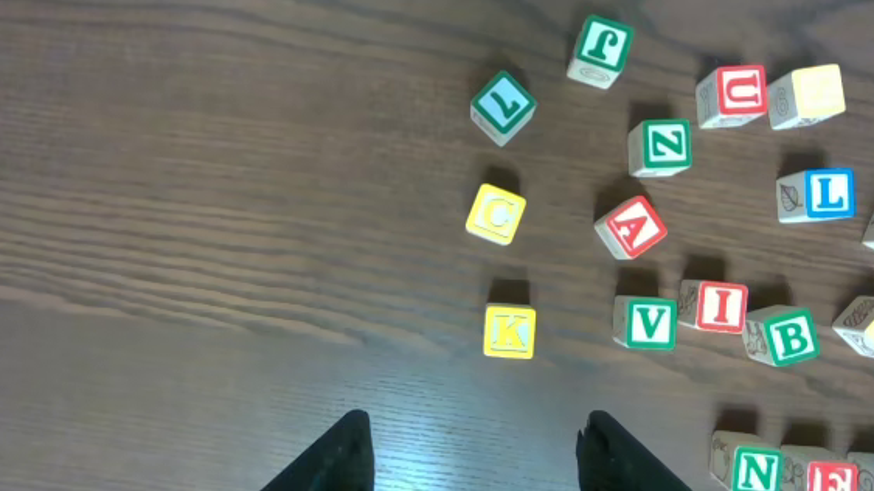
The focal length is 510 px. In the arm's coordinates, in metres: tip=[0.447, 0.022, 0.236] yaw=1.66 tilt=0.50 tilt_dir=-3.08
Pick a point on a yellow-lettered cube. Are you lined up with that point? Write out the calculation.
Yellow-lettered cube: at (497, 207)
Going straight down, the gripper lands at: (464, 329)
Gap right in the image ≈ 0.019 m
Gap up in the image ≈ 0.077 m
Image right, in the arm's axes = (cos(yaw), sin(yaw)) = (cos(1.66), sin(1.66)) = (-0.089, 0.996)
Image up, in the arm's axes = (-sin(yaw), cos(yaw)) = (-0.996, -0.089)
Move = gap right · image right + gap up · image up = 0.019 · (-0.089, 0.996) + 0.077 · (-0.996, -0.089) = (-0.078, 0.012) m
Target = tip + move = (0.447, 0.022) + (-0.078, 0.012) = (0.369, 0.034) m
Distance to move = √((-0.078)² + 0.012²) = 0.079 m
Lined up (within 0.02 m)? 0.079 ≥ 0.02, so no
